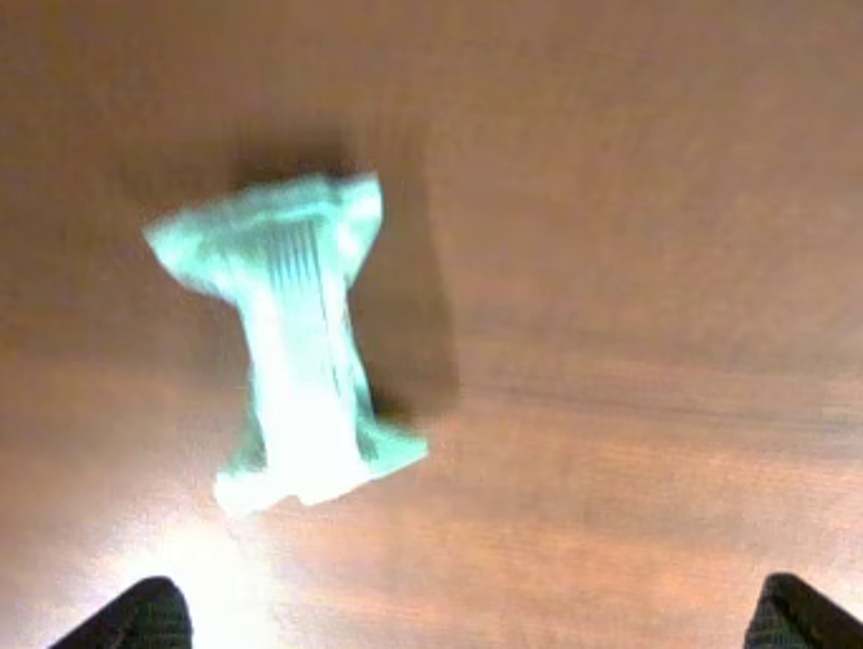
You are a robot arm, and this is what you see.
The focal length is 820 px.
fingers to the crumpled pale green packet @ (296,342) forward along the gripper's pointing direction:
0.175 m
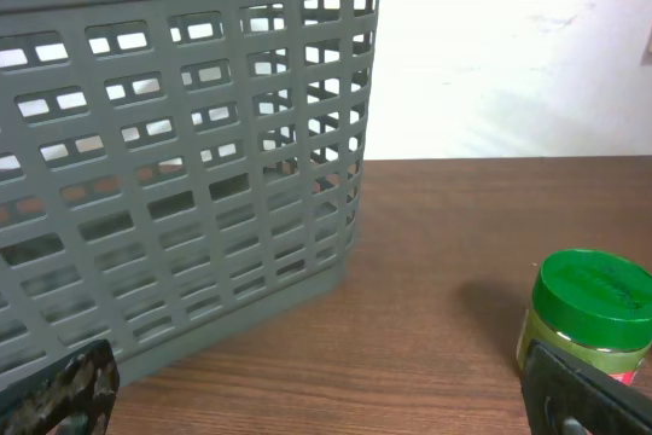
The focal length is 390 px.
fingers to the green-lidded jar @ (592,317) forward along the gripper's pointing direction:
0.102 m
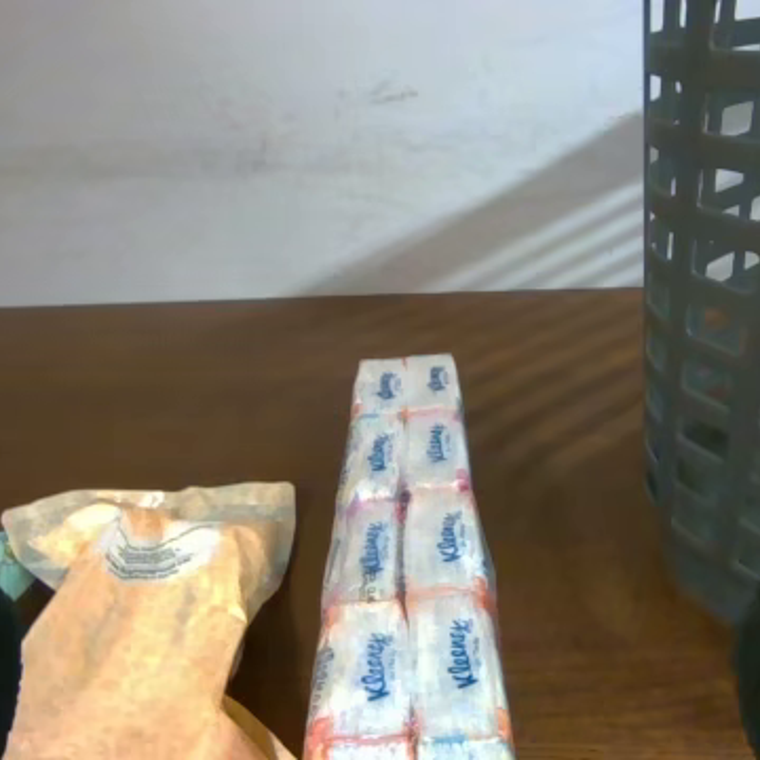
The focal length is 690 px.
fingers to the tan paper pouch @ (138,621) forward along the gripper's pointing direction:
0.142 m
